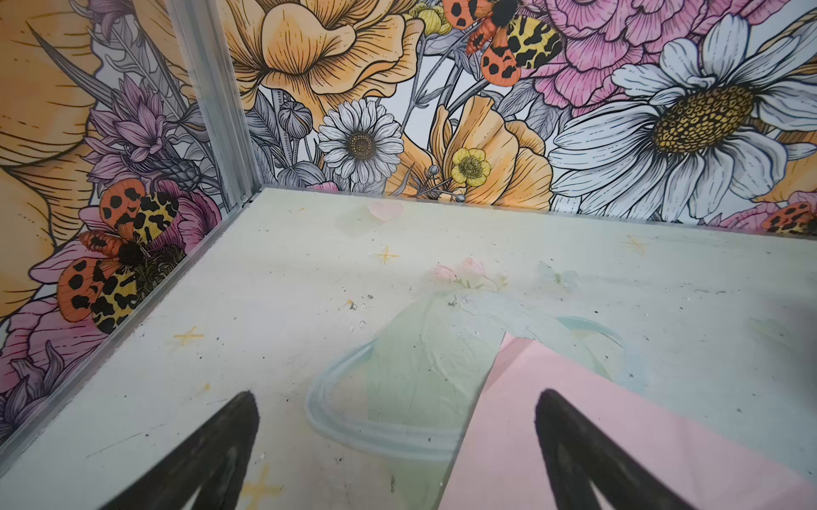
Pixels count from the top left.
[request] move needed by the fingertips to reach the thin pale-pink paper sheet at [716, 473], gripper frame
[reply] right: 20.9 cm / down: 12.1 cm / forward: 4.1 cm
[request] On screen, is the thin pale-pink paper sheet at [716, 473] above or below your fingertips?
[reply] below
